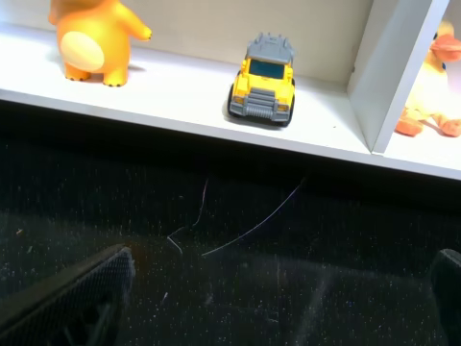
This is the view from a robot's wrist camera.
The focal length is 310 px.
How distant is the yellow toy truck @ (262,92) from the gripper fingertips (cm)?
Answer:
21.5 cm
